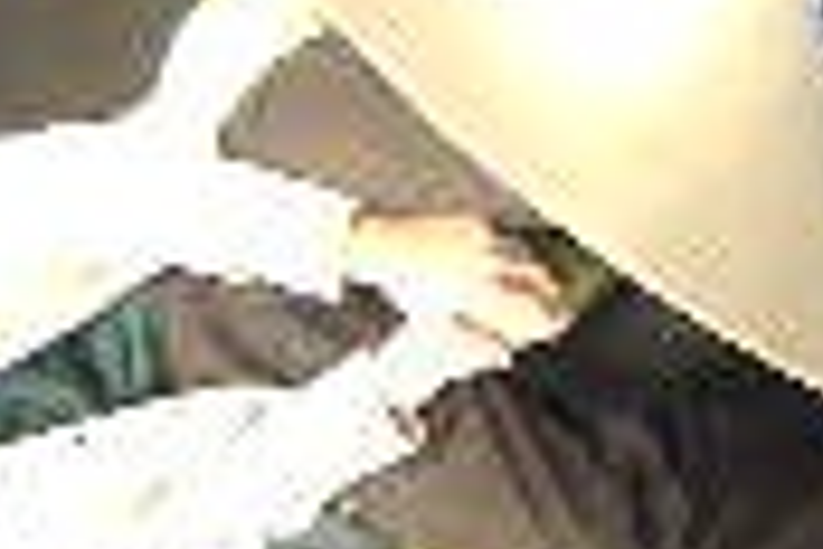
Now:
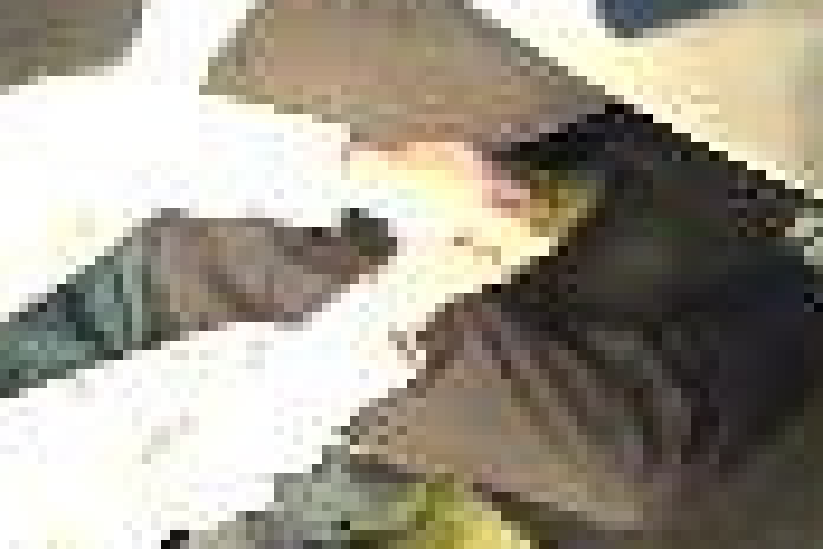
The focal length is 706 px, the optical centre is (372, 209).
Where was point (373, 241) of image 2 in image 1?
[378, 311]
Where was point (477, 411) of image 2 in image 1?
[474, 491]
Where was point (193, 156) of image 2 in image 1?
[197, 218]
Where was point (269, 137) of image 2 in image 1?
[274, 203]
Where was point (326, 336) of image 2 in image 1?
[325, 404]
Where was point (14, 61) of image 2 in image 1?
[47, 82]
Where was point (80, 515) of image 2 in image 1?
out of view
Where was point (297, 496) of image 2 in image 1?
out of view
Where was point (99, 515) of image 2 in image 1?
out of view
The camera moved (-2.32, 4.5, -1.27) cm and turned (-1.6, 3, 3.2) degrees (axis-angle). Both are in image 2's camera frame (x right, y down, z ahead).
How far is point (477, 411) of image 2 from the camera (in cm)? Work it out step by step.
Match in image 1: (474, 491)
Lens distortion: too large to triangulate
Depth by eye ≈ 58.2 cm
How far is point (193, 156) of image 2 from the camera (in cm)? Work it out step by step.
Match in image 1: (197, 218)
Lens distortion: small
Corrected for the turn = (197, 218) rotated by (1.6, -3, -3.2) degrees = (157, 209)
Shift in y = 209 - 156 = 53 px
Pixels from centre = 209 - 209 = 0 px
Depth = (focal length * move down - pixels from centre * move ahead) / shift = (706 * 4.5 - 0 * (-1.27)) / 53 = (3177 - 0) / 53 = 3177 / 53 = 59.9 cm
